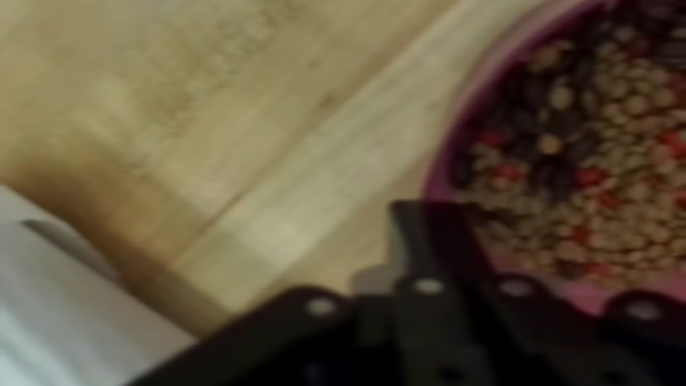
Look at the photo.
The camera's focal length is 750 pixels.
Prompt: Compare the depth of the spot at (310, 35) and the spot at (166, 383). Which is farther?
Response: the spot at (310, 35)

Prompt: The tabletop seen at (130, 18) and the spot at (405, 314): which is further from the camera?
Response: the tabletop seen at (130, 18)

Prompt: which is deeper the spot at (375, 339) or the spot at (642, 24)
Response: the spot at (642, 24)

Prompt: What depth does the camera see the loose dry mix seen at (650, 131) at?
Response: about 199 mm

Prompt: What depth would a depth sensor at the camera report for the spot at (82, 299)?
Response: about 196 mm

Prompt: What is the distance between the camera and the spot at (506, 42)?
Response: about 188 mm

